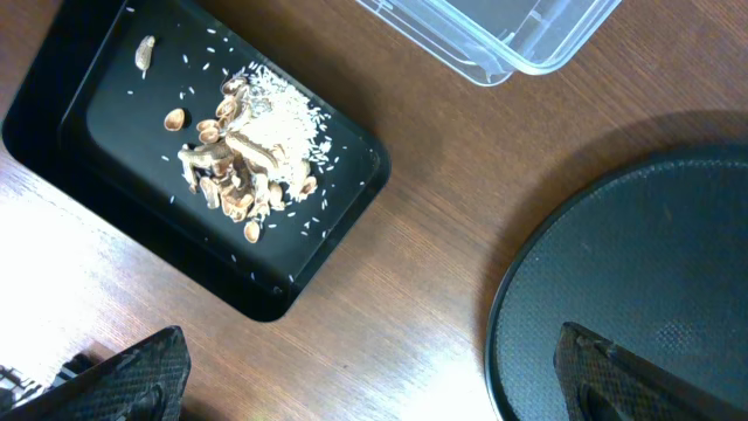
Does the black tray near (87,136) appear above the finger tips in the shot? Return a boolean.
True.
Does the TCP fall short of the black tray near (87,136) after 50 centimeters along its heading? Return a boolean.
False
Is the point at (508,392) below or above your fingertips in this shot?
The point at (508,392) appears below the fingertips in the shot.
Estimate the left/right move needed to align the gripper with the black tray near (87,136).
Probably 25.7 centimeters to the left.
